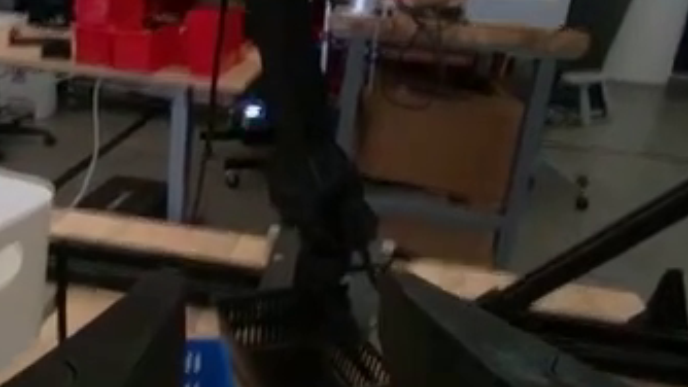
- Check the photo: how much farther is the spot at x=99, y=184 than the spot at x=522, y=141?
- The gap is 0.74 meters.
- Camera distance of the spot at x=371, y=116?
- It's about 2.32 meters away.
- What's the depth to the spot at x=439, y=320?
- Close to 0.09 meters.
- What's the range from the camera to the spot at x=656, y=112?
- I'd estimate 5.77 meters.
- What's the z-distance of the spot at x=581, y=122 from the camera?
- It's roughly 3.63 meters from the lens.
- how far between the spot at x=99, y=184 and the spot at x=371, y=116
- It's about 1.48 meters.
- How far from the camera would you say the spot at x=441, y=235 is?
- Close to 2.39 meters.
